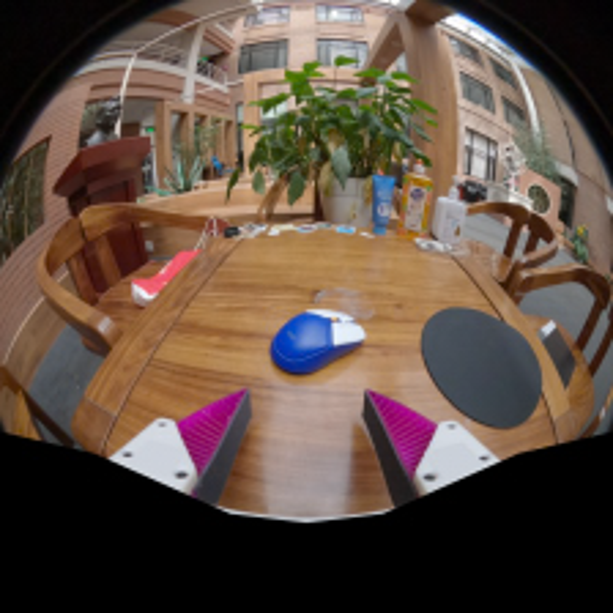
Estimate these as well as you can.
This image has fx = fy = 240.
Does the gap between the lens and the potted plant at <348, 138> exceed 20 in? (yes/no)
Answer:
yes
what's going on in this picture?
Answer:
a gripper with two pink-lined fingers is facing a wooden table with a blue and white mouse-like object, a dark mat, some bottles and a leafy potted plant, with chairs and brick buildings around it.
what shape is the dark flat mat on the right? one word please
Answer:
round
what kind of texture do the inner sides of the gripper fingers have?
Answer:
fine ridges
